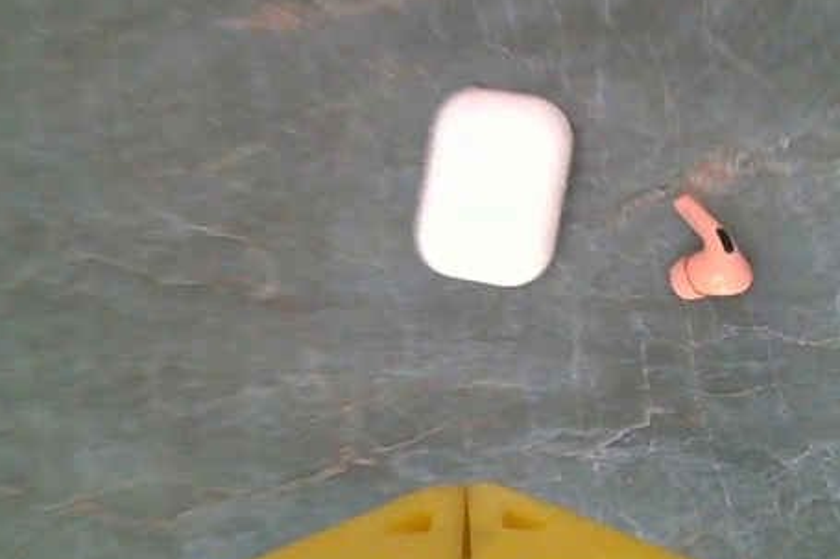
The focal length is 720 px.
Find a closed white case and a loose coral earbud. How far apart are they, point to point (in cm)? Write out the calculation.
Closed white case: at (495, 185), depth ≈ 21.7 cm
Loose coral earbud: at (709, 251), depth ≈ 20.5 cm
Gap across the image ≈ 6.4 cm
Depth gap = 21.7 − 20.5 = 1.2 cm
Straight-line distance = √(gap across the image² + depth gap²) = √(6.4² + 1.2²) = 6.5 cm
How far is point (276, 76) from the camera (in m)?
0.268
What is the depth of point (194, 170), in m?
0.278
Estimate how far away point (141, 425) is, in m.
0.284
